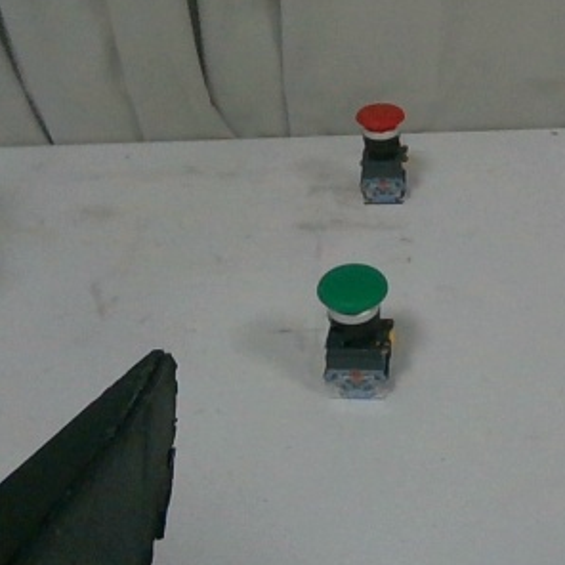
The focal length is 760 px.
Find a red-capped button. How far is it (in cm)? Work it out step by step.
Location: (376, 117)
Edges: (355, 118), (403, 118)
Size in pixels = 403 - 355 = 48 px
Real size ~ 3.6 cm
Distance = focal length * real size / size in pixels = 760 * 3.6 / 48 = 57.0 cm
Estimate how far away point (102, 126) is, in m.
0.695
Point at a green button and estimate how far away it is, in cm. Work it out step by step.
Location: (350, 289)
Edges: (317, 289), (386, 289)
Size in pixels = 386 - 317 = 69 px
Real size ~ 3.6 cm
Distance = focal length * real size / size in pixels = 760 * 3.6 / 69 = 39.7 cm
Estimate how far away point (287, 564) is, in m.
0.349
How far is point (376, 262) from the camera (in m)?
0.543
